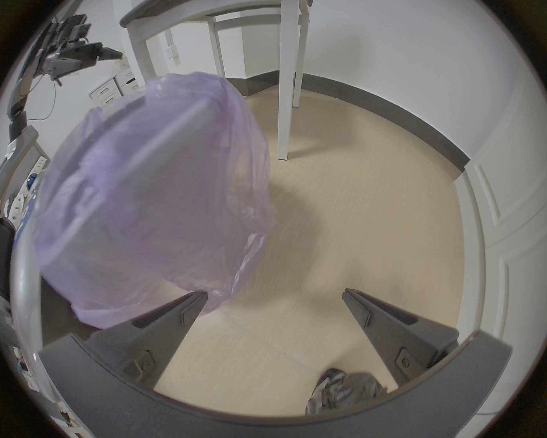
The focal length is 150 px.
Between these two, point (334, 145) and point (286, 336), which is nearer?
point (286, 336)

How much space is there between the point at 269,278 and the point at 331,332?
14.4cm

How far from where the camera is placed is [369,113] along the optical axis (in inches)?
22.08

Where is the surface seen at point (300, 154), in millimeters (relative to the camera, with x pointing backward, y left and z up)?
(-389, -77, 182)

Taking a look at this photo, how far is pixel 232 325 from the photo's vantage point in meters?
0.209

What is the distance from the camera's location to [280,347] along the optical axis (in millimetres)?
193

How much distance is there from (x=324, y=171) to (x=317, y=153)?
0.073 meters

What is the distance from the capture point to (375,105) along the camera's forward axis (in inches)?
21.28

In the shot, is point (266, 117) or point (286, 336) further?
point (266, 117)

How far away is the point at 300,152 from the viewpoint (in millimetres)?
392

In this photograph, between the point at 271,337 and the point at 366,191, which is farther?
the point at 366,191

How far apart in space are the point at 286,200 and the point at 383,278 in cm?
25.7

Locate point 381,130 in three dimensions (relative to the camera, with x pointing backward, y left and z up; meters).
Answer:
(-0.486, -0.468, 0.380)

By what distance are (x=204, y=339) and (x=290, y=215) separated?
284 mm

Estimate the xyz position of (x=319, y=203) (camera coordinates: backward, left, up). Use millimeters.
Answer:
(-313, -102, 34)

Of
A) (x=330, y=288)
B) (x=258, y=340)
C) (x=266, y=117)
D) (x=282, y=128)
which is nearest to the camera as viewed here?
(x=258, y=340)

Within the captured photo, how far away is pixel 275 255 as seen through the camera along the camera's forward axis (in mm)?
265

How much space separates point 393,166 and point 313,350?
537 mm

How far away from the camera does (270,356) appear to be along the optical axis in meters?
0.186

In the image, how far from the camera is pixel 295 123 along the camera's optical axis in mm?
474

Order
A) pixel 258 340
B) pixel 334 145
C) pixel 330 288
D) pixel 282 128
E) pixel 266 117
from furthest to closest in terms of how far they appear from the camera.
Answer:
pixel 266 117 → pixel 334 145 → pixel 282 128 → pixel 330 288 → pixel 258 340

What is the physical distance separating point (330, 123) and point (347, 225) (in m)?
0.429

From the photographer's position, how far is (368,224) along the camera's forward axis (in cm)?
28.9
